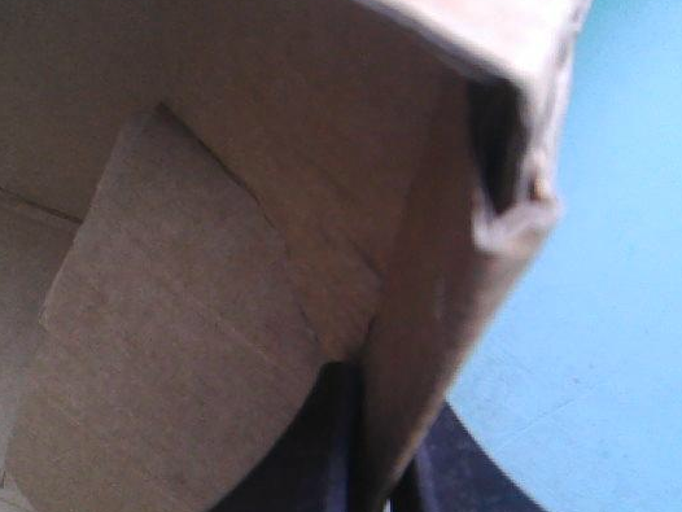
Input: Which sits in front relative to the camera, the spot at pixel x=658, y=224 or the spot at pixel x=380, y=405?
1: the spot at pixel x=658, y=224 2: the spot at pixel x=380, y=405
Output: 2: the spot at pixel x=380, y=405
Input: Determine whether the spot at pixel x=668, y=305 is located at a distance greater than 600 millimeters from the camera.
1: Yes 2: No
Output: 2: No
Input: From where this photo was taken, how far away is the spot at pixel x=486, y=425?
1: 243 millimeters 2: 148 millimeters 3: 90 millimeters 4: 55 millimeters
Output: 1: 243 millimeters
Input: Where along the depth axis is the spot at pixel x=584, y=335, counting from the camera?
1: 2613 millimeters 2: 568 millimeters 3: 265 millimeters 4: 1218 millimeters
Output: 3: 265 millimeters
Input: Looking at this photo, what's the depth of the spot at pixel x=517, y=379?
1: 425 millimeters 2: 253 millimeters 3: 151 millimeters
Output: 2: 253 millimeters
